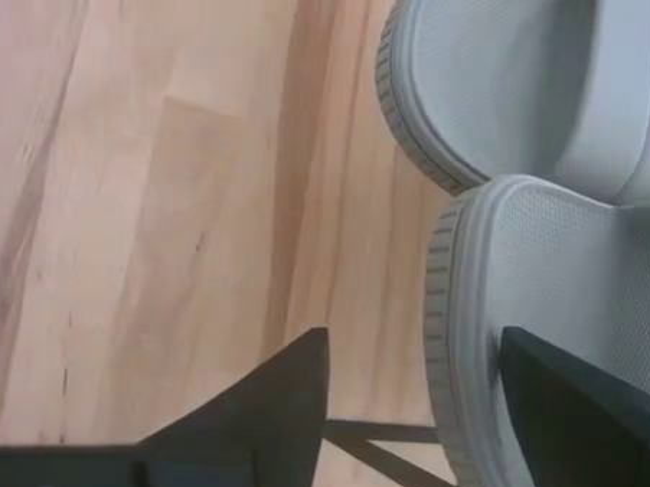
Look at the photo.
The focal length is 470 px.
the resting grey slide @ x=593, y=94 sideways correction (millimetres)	right by 57
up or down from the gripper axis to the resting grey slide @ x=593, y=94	up
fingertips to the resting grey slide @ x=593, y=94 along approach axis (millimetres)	58
